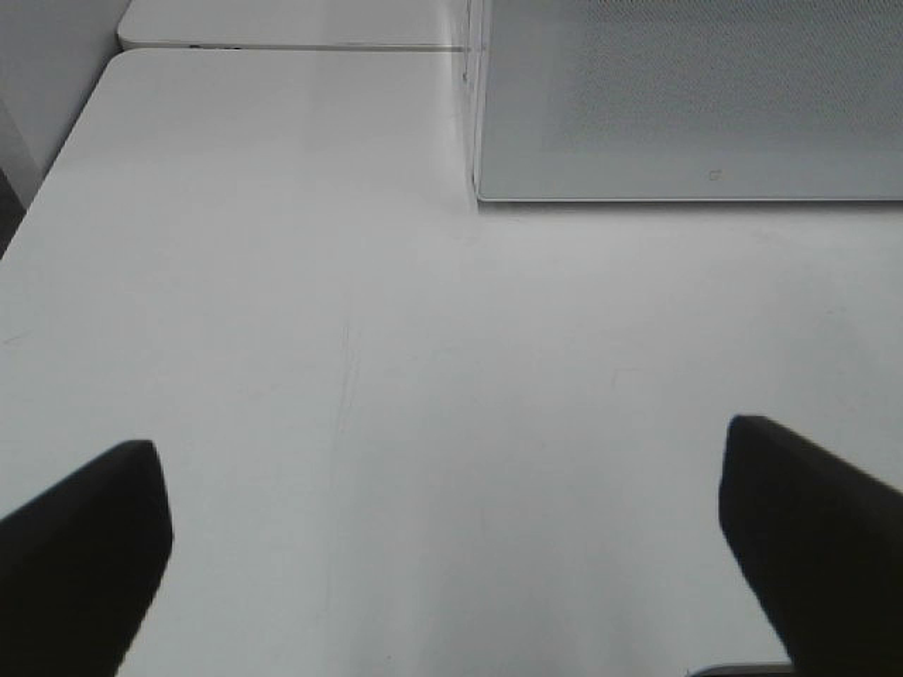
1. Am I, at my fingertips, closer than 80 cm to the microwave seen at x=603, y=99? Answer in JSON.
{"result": true}
